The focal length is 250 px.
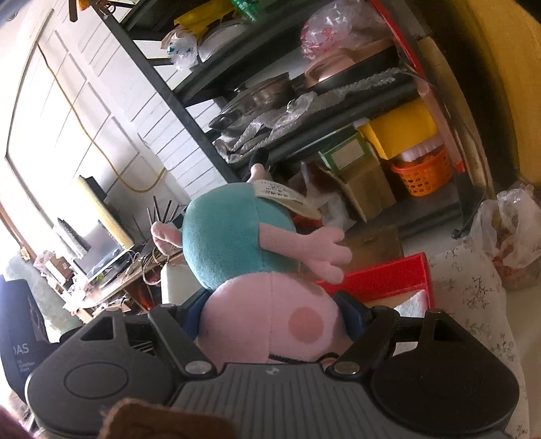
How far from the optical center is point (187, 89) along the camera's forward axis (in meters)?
0.524

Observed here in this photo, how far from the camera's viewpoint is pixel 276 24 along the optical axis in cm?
40.2

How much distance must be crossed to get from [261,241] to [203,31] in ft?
2.425

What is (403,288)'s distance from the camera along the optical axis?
35.2 cm

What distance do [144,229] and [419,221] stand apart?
124.7cm

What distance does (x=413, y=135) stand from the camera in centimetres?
54.7

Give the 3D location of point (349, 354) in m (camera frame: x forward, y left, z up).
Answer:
(0.062, -0.021, -0.033)

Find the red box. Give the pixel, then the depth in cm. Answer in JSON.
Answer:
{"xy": [378, 275], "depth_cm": 35.4}

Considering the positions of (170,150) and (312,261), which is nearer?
(312,261)

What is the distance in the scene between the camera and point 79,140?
3.464ft

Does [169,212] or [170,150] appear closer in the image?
[170,150]

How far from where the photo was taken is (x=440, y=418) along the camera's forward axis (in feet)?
0.107

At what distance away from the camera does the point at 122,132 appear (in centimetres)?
102.6

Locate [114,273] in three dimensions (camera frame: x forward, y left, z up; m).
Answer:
(1.362, 0.998, -0.243)

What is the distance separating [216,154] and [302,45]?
0.347 meters

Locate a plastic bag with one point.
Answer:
(510,222)

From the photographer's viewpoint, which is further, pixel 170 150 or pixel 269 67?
pixel 170 150

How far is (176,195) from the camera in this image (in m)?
1.191

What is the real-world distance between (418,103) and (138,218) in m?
1.327
